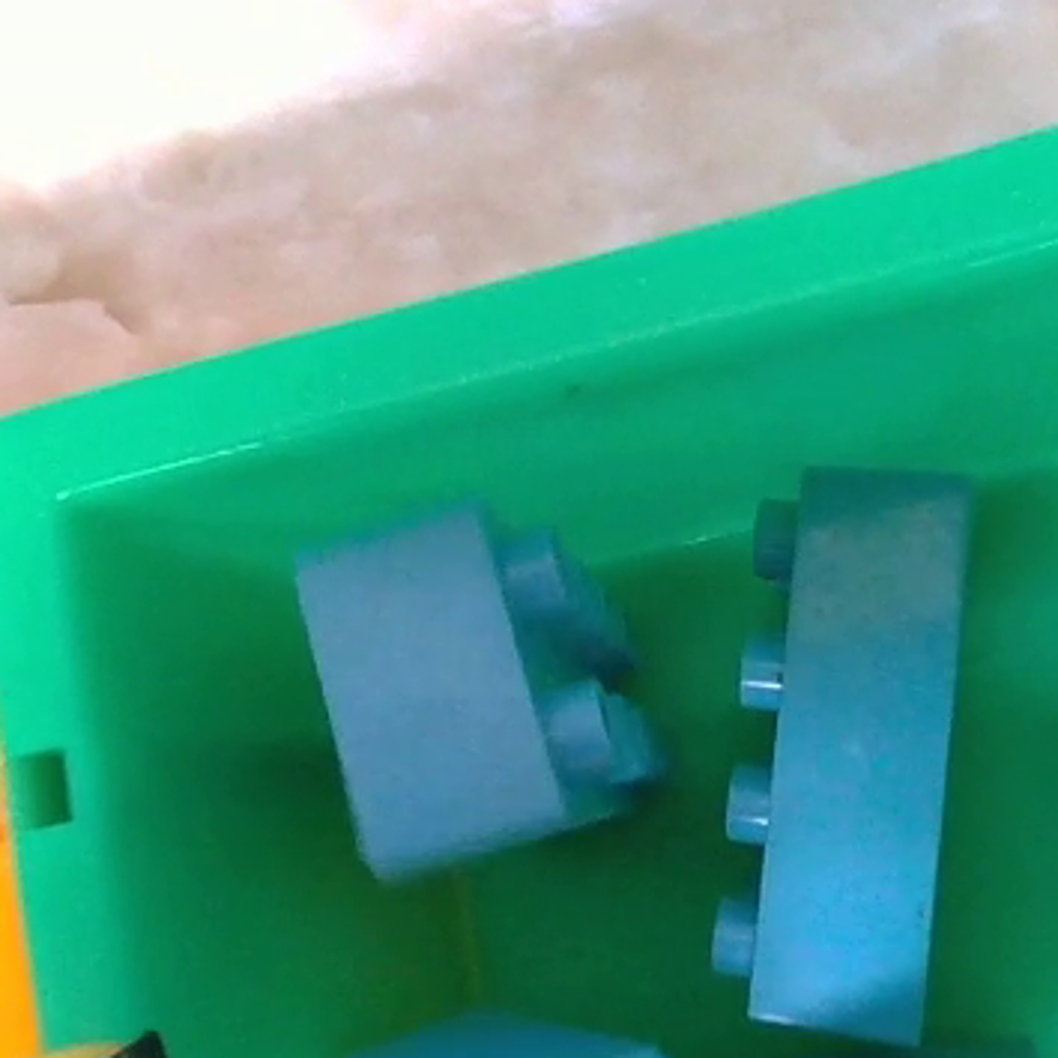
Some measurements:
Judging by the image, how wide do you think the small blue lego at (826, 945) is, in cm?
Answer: Just about 2.0 cm.
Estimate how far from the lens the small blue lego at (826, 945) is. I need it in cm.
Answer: Somewhere near 13.3 cm.
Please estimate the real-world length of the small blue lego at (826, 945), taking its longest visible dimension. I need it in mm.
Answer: It measures roughly 64 mm.
